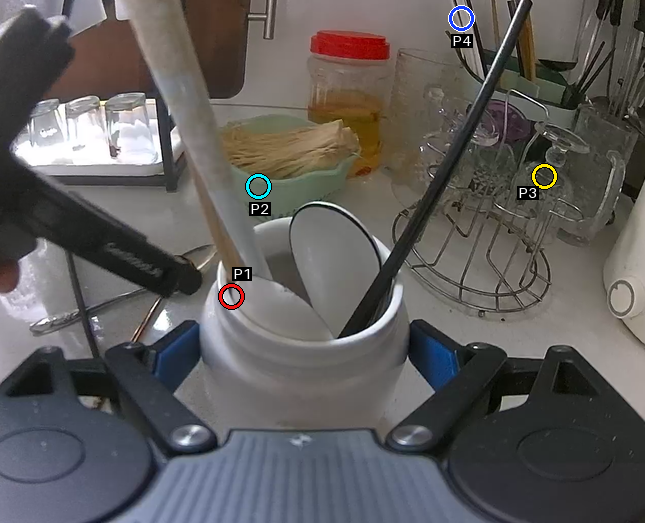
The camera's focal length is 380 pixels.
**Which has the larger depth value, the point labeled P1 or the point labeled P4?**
The point labeled P4

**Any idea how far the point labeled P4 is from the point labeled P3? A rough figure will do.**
About 8 inches

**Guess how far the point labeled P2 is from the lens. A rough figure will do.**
About 12 inches

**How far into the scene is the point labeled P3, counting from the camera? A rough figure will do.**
About 12 inches

